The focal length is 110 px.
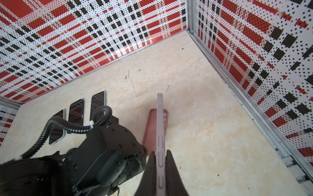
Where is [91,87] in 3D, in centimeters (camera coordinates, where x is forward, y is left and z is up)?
(58.7, 35.9, 4.1)

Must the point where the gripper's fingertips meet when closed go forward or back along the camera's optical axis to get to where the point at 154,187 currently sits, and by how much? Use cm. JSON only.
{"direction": "back", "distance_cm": 3.5}

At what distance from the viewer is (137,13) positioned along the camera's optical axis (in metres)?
0.544

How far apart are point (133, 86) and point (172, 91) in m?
0.189

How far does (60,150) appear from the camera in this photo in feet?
1.477

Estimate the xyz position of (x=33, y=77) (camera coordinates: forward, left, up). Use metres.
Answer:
(0.643, 0.738, 0.099)

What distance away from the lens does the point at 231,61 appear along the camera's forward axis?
424 millimetres

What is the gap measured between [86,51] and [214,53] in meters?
0.683

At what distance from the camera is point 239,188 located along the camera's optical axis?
0.853ft

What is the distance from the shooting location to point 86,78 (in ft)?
2.098

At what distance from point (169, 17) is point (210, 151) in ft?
1.997

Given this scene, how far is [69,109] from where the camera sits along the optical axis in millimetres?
537

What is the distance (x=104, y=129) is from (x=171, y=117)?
0.270 metres

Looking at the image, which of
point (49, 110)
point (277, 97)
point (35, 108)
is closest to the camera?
point (277, 97)

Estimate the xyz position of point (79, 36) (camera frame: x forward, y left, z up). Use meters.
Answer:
(0.554, 0.399, 0.281)

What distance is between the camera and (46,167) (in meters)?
0.137

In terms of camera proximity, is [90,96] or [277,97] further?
[90,96]

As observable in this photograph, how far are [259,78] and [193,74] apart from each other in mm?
201

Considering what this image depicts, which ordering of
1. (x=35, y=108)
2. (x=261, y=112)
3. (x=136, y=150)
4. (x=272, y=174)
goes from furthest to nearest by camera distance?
(x=35, y=108)
(x=261, y=112)
(x=272, y=174)
(x=136, y=150)

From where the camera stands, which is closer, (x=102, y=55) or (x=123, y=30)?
(x=123, y=30)

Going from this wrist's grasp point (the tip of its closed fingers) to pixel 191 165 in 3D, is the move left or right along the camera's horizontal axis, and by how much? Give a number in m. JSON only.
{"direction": "right", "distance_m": 0.094}

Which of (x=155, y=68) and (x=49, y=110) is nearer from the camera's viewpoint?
(x=155, y=68)

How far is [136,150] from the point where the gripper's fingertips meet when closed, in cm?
8.2

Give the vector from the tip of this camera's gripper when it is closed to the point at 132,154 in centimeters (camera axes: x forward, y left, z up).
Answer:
(5.6, 3.5, -2.5)

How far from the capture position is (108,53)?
0.664 metres

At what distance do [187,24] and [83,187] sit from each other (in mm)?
728

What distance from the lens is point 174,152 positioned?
333mm
